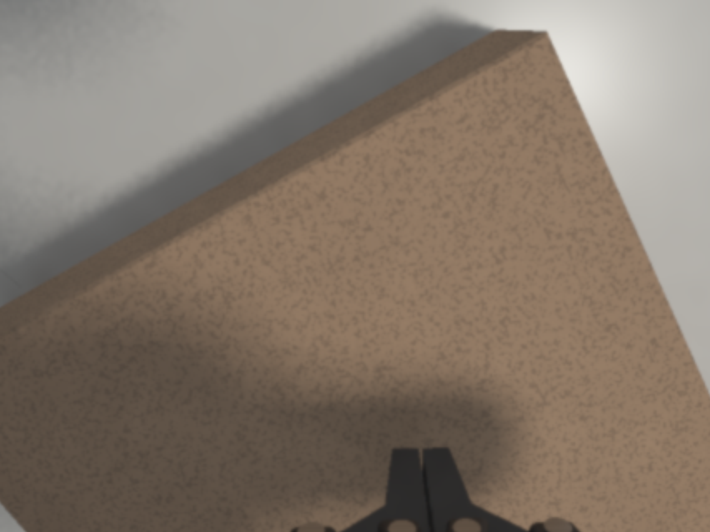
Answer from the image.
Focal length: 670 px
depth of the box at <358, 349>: 14.1 cm
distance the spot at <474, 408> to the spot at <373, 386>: 2.3 cm
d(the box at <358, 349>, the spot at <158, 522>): 6.1 cm
